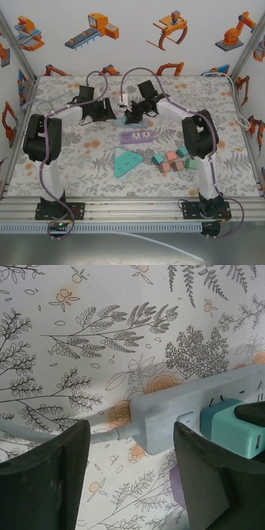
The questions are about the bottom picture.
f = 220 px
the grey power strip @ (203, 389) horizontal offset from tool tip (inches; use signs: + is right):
2.4
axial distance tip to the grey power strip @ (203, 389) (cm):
4.1
